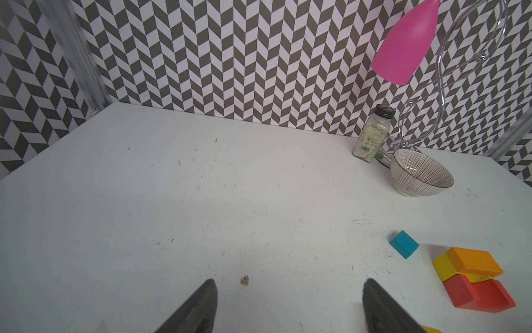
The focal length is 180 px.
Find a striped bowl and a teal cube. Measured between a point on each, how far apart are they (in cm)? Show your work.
Striped bowl: at (409, 160), depth: about 41.4 cm
Teal cube: at (403, 243), depth: about 28.5 cm
Difference in the image plane: about 16.3 cm
Depth difference = 41.4 - 28.5 = 12.9 cm
Straight-line distance = sqrt(difference in the image plane^2 + depth difference^2) = sqrt(16.3^2 + 12.9^2) = 20.8 cm
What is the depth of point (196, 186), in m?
0.300
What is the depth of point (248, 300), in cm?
20.4
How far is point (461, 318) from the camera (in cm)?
23.4
